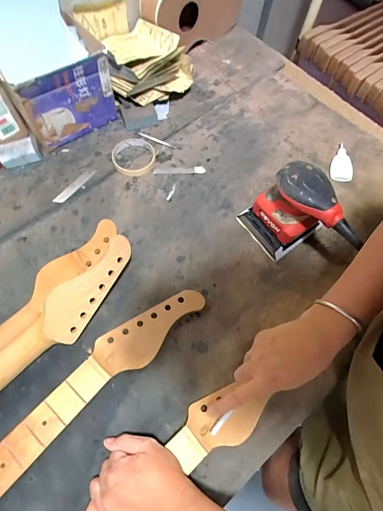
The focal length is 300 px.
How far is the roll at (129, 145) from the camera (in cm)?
59.0
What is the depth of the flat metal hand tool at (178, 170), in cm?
59.1
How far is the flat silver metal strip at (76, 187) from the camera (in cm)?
56.7
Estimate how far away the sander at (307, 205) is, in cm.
48.7
